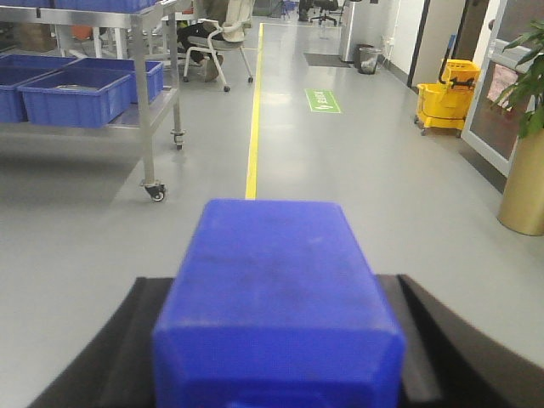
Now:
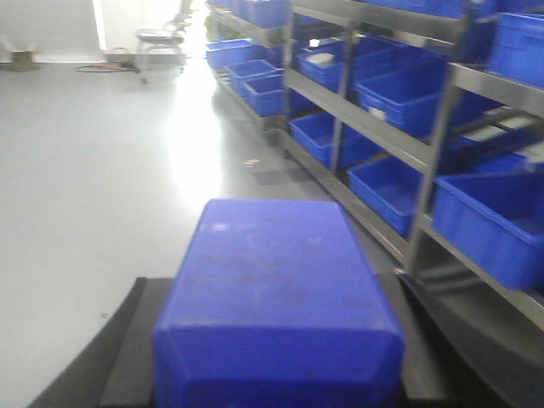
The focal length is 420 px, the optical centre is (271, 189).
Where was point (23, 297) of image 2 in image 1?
[28, 257]
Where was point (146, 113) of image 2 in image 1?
hidden
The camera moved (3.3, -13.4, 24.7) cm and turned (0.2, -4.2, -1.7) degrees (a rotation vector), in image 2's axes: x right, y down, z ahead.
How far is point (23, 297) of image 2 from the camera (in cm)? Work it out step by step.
Same point in image 1: (28, 257)
Lens distortion: small
Without the rotation = (28, 257) rotated by (-0.2, 4.2, 1.7) degrees = (66, 249)
Parallax in y = 249 - 297 = -48 px
Pixels from centre = 249 - 189 = 60 px
Depth = (focal length · move down - pixels from centre · move ahead) / parallax = (420 · (-13.4) - 60 · 24.7) / (-48) = (-5628 - 1482) / (-48) = -7110 / (-48) = 148.1 cm
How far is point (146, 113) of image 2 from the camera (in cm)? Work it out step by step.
Same point in image 1: hidden, so can't triangulate
Estimated depth ≈ 331.4 cm
